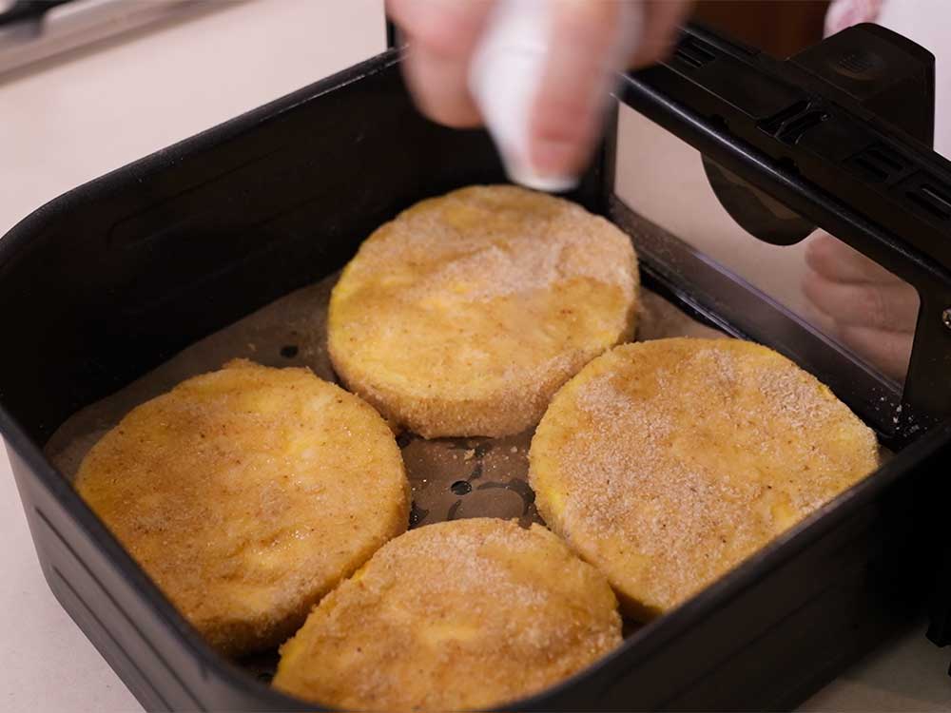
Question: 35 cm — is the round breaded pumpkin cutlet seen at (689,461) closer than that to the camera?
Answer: no

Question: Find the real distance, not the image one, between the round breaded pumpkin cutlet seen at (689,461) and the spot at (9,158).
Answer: 29.1 cm

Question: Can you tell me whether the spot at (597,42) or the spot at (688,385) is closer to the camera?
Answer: the spot at (597,42)

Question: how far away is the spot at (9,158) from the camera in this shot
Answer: 71.0 cm

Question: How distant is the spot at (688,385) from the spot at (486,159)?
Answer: 12.5 cm

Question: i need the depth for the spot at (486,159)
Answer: 66.0 cm

